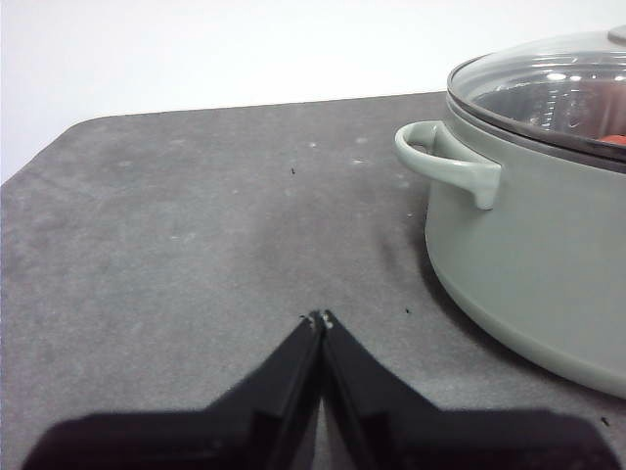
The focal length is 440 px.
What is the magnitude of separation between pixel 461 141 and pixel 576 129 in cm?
15.9

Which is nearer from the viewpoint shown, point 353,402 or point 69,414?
point 353,402

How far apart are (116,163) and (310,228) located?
310 millimetres

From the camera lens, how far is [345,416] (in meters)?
0.09

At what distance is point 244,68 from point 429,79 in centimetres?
31.5

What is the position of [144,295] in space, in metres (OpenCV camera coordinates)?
(-0.134, 0.045, 0.338)

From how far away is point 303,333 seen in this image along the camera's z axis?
11.2 centimetres

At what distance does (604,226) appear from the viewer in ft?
0.63

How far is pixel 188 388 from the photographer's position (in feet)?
0.87

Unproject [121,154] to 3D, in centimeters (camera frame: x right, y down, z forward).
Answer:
(-26.6, -10.9, 59.8)

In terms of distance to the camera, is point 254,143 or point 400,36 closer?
point 254,143

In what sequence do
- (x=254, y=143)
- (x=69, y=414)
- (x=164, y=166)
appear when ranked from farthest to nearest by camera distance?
(x=254, y=143), (x=164, y=166), (x=69, y=414)

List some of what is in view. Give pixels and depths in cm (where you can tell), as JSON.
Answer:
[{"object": "pot", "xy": [532, 246], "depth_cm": 22.1}, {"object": "orange-red pumpkin", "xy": [614, 139]}]

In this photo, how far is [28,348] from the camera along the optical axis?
29.7cm

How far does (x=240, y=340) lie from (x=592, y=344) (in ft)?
0.66

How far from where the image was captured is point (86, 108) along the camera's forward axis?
2.404 feet

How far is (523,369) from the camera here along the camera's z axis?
262mm

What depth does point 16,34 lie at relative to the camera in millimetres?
665
